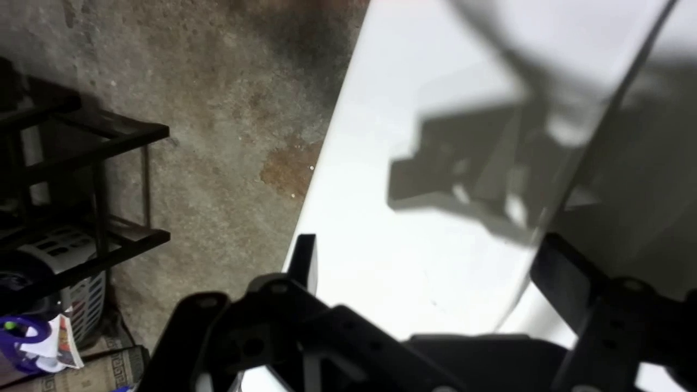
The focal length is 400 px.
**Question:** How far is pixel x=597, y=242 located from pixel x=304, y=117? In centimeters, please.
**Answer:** 104.6

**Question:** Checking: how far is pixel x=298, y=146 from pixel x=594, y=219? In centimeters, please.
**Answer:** 107.7

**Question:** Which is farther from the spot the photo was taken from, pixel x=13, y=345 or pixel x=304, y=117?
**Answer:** pixel x=13, y=345

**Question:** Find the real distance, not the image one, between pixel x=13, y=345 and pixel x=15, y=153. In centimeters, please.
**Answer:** 70.8

